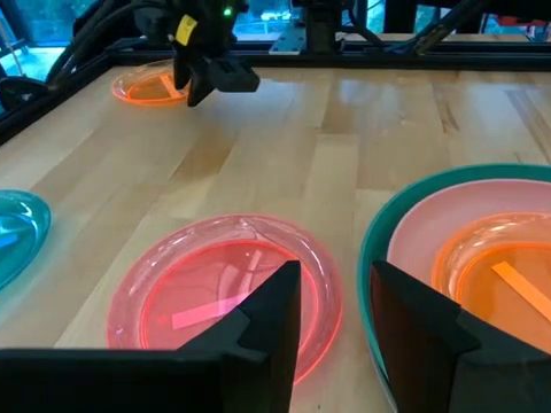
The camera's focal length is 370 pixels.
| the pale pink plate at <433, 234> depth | 25.6 cm |
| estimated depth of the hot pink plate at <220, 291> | 27.5 cm |
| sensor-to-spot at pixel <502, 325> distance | 22.0 cm |
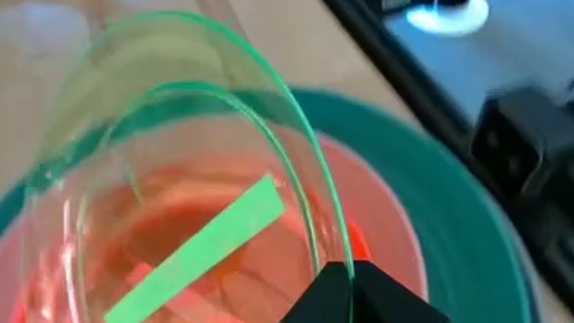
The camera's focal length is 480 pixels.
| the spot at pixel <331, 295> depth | 8.3 cm |
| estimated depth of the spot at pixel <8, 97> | 36.7 cm |
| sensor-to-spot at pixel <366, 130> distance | 25.2 cm |
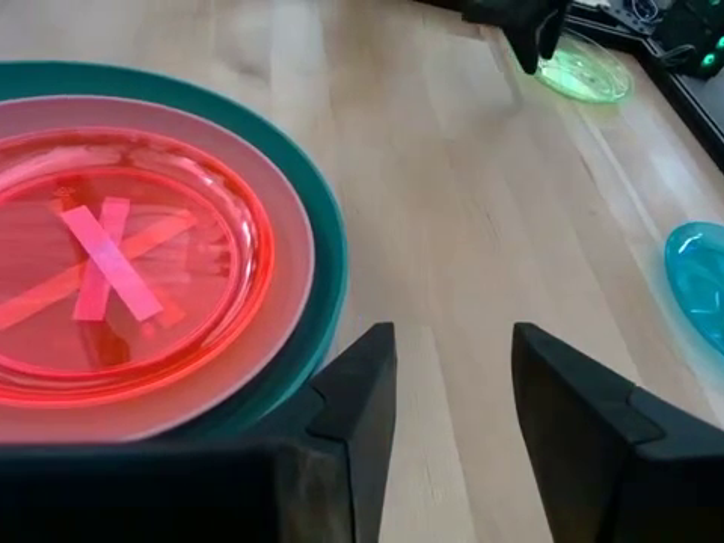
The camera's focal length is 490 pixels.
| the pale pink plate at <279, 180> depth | 26.4 cm |
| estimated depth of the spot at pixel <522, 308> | 31.7 cm |
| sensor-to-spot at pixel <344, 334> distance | 27.8 cm |
